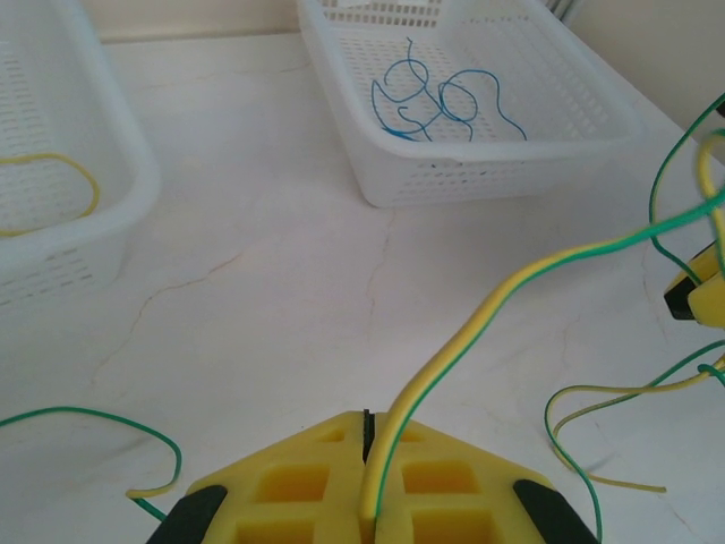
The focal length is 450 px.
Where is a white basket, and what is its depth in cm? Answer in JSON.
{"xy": [574, 118], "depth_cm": 42.0}
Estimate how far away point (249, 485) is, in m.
0.07
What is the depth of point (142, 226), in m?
0.33
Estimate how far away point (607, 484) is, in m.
0.30
